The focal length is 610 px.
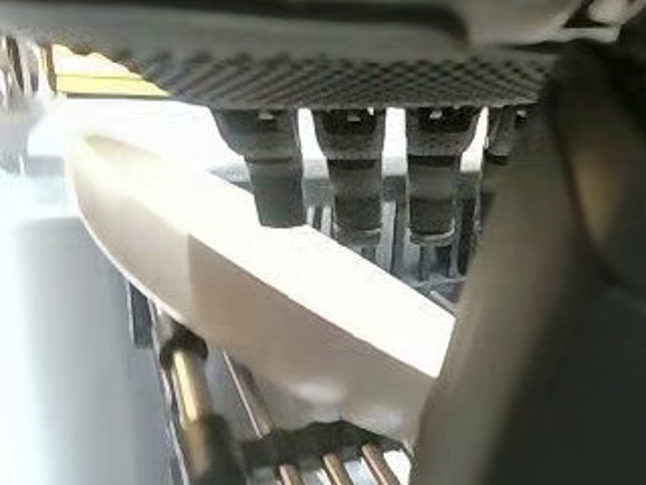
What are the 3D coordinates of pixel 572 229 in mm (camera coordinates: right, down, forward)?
(21, -1, 50)

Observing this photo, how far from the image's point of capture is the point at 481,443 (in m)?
0.060

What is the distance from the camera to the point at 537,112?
0.194 ft

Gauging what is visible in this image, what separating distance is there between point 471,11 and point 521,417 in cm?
3.7

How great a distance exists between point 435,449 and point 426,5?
0.159 feet

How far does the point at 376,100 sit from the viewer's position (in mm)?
79

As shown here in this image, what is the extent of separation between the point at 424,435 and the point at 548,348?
0.094 feet

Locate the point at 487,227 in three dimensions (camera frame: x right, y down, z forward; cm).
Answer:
(1.8, -0.2, 6.6)

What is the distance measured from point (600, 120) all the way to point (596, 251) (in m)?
0.011

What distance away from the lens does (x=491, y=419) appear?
2.32 inches

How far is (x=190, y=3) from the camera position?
5.9cm

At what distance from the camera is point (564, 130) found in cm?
5.3

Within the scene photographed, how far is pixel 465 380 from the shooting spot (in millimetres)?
65

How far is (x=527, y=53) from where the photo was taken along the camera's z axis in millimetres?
61

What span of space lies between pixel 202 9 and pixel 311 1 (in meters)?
0.011

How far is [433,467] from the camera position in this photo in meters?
0.071

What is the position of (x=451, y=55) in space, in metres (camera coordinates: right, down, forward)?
(0.013, -0.019, 0.063)
